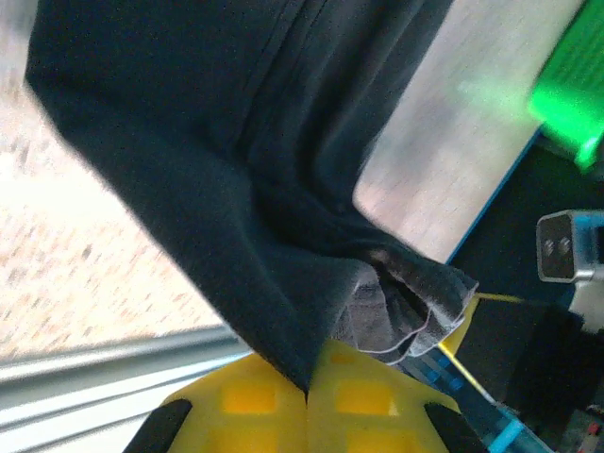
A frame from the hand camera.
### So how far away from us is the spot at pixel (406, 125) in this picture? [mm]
309 millimeters.

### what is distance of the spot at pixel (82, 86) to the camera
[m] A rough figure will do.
0.13 meters.

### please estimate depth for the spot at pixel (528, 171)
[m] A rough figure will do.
0.64 meters.

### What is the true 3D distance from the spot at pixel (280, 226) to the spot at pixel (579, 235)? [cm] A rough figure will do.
17 centimeters.

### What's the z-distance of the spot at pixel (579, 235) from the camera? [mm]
207 millimeters.

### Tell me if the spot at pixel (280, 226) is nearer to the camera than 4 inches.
No.

